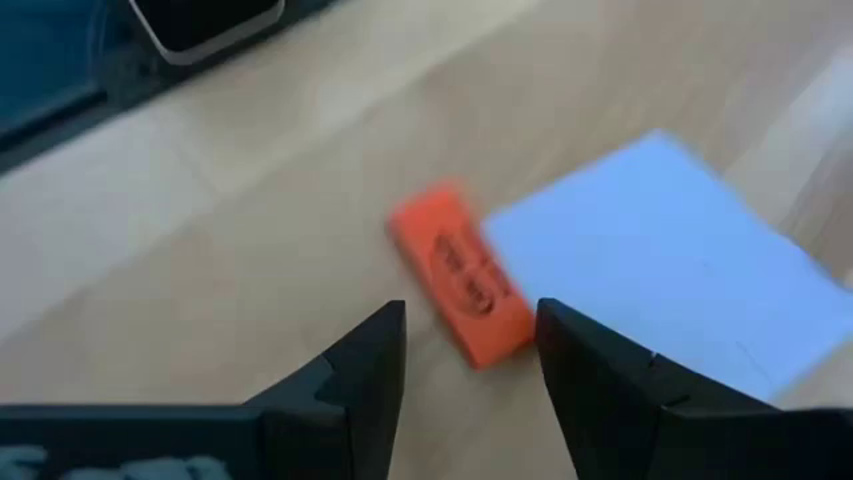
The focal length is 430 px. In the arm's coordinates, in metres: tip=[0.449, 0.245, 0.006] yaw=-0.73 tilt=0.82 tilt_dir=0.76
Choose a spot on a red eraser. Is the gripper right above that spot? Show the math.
Red eraser: at (453, 288)
Spot straight below the gripper: (468, 317)
Offset right in the picture ≈ -0.004 m
Offset up in the picture ≈ 0.007 m
Picture right, in the arm's axes = (cos(yaw), sin(yaw)) = (cos(-0.73), sin(-0.73)) = (0.745, -0.667)
Picture up, in the arm's axes = (-sin(yaw), cos(yaw)) = (0.667, 0.745)
Move = offset right × picture right + offset up × picture up = -0.004 × (0.745, -0.667) + 0.007 × (0.667, 0.745) = (0.002, 0.008) m
Target = tip + move = (0.449, 0.245) + (0.002, 0.008) = (0.451, 0.253) m
Length of the move = √(0.002² + 0.008²) = 0.008 m
Lined up (within 0.02 m)? 0.008 < 0.02, so yes
